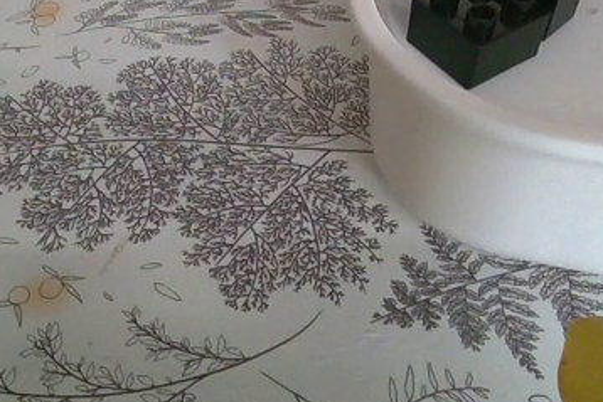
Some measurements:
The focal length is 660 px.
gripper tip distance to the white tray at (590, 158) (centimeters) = 7.8
